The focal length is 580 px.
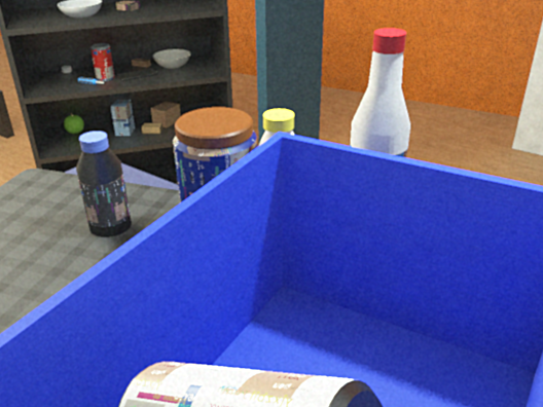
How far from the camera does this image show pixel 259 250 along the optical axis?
1.728 feet

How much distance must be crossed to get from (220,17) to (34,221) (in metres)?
1.527

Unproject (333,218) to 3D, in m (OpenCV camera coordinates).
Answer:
(0.056, 0.014, 0.523)

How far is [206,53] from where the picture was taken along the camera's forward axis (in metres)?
2.378

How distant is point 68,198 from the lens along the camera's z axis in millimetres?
768

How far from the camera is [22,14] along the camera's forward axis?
2043 millimetres

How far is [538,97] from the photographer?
2.516 metres

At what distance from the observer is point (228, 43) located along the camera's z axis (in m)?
2.078

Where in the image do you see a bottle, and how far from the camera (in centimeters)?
(102, 187), 65.2 centimeters

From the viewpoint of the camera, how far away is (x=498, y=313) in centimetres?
48.1

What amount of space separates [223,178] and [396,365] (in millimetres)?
223

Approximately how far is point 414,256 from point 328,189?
3.70 inches

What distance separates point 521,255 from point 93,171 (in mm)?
445

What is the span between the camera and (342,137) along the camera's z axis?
9.244ft

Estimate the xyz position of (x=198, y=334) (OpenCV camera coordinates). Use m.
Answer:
(-0.060, 0.108, 0.465)
